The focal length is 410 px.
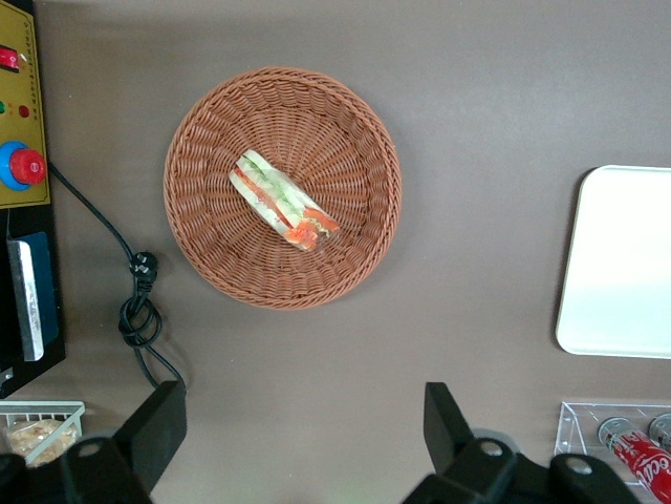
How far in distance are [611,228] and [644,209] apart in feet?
0.15

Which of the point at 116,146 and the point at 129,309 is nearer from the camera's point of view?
the point at 116,146

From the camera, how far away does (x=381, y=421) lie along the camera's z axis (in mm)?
620

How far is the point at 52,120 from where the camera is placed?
0.54 meters

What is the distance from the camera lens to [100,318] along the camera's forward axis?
1.952ft

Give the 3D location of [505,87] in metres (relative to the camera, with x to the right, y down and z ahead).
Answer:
(0.214, -0.216, 0.516)

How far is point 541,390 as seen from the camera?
0.60 meters

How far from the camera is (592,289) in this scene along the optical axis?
566 millimetres

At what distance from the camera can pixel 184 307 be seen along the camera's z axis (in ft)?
1.93

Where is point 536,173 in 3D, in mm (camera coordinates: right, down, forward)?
(262, -111, 537)

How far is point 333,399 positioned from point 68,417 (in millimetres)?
407

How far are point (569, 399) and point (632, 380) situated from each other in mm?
94

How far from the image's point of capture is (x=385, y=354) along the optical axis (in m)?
0.60

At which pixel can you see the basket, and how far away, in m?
(210, 137), 0.515 m

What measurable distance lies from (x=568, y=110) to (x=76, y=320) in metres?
0.74

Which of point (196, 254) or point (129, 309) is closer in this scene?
point (196, 254)

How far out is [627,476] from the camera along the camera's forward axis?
0.63 m

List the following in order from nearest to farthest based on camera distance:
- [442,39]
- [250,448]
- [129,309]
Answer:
[442,39] → [129,309] → [250,448]
